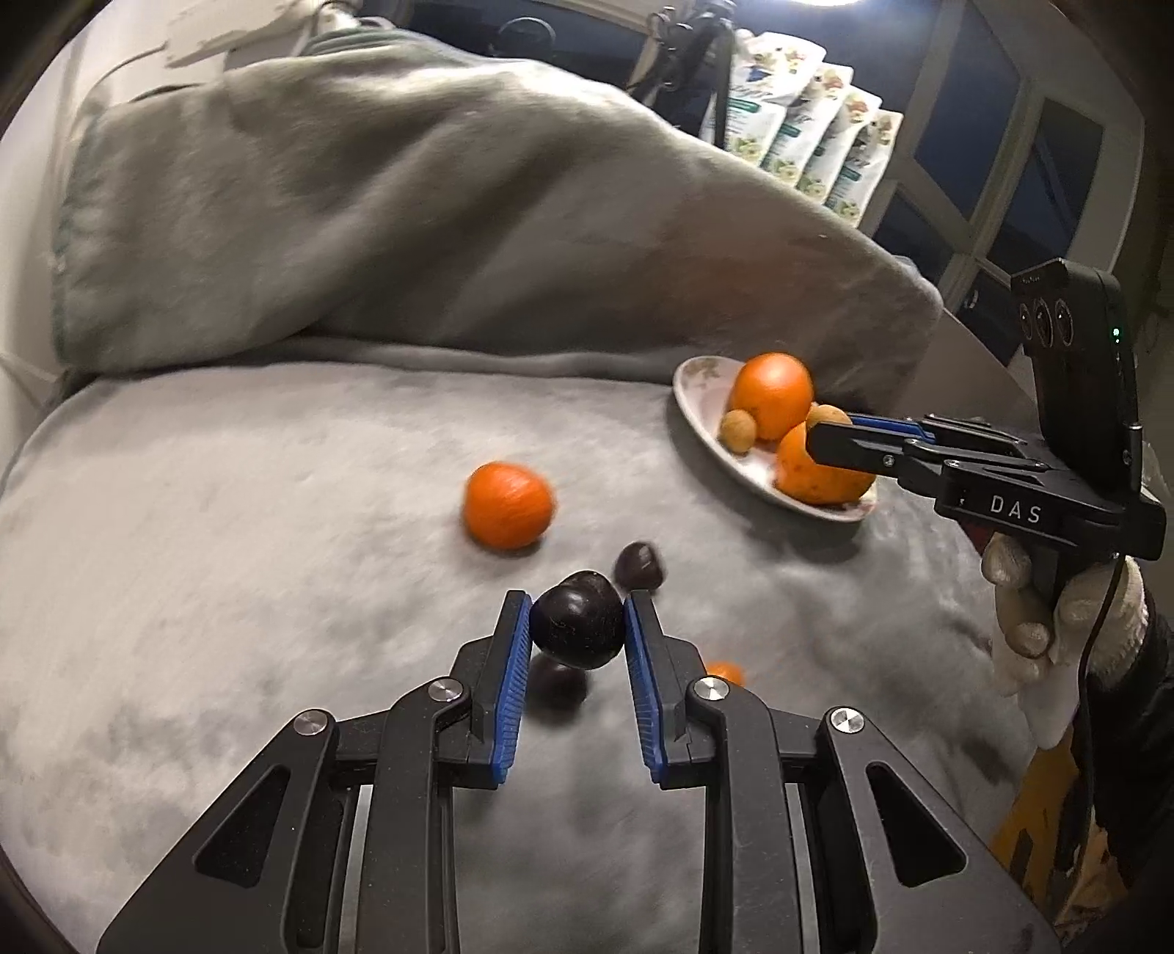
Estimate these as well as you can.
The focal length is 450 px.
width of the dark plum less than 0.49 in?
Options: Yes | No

No

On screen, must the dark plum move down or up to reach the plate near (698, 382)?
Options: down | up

up

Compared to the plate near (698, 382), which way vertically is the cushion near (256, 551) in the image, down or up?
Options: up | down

down

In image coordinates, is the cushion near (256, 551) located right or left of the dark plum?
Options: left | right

left

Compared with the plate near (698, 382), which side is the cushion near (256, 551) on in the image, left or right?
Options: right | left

left

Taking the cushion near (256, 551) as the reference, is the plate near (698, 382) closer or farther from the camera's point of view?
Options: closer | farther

farther

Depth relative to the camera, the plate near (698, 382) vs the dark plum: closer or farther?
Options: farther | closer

farther

